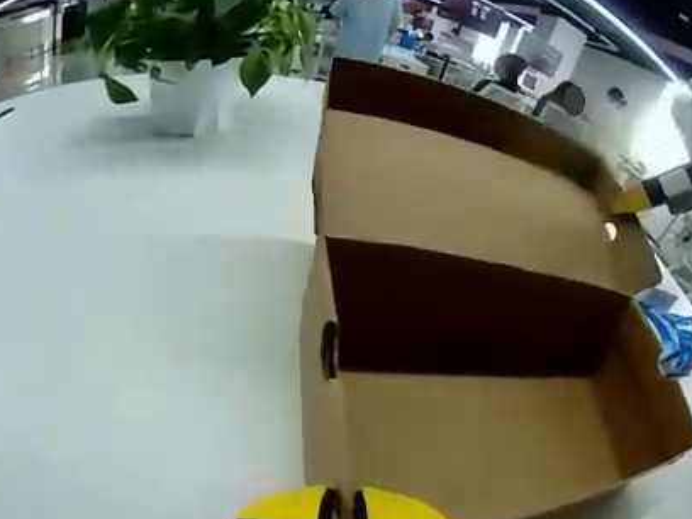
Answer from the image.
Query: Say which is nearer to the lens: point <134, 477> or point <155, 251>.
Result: point <134, 477>
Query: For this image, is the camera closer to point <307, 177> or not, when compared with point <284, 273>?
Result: no
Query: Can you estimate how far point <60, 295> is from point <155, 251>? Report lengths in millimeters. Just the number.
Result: 96
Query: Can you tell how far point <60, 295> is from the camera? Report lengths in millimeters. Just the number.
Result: 226
